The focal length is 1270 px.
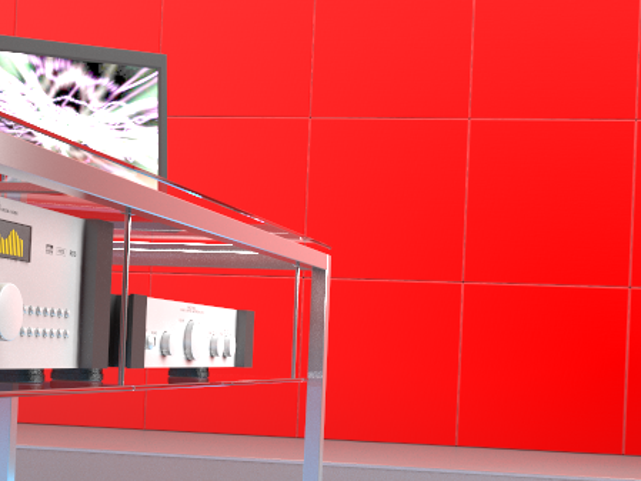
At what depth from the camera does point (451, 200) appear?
3868mm

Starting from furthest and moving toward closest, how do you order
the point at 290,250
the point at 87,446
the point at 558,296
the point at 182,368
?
the point at 558,296 > the point at 87,446 > the point at 290,250 > the point at 182,368

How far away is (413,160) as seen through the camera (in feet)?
12.8

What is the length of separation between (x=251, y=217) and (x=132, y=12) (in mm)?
2706

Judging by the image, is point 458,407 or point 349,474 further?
point 458,407

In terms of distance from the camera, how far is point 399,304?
3.87m

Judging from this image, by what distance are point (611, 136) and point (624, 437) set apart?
90 centimetres

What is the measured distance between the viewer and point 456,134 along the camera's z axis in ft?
12.7

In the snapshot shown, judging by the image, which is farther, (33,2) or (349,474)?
(33,2)

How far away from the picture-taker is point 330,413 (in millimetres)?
3891

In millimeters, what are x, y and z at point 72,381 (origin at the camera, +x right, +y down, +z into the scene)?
(-252, 144, 1297)

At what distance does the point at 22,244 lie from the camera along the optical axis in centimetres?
109

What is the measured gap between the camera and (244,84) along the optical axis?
405 centimetres

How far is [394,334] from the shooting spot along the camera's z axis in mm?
3868

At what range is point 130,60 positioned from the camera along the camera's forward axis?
2001 millimetres

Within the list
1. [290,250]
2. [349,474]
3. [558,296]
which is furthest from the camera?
[558,296]

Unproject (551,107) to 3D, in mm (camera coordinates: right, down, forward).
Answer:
(698, -399, 3824)

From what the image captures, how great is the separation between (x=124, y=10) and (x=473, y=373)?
1.61 metres

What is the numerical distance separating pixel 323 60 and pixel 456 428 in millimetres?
1215

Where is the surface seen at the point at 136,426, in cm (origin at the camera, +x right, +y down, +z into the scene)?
(-58, 59, 403)

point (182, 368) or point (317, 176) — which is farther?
point (317, 176)

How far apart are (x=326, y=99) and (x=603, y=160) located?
875 mm

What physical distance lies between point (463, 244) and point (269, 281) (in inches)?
24.4
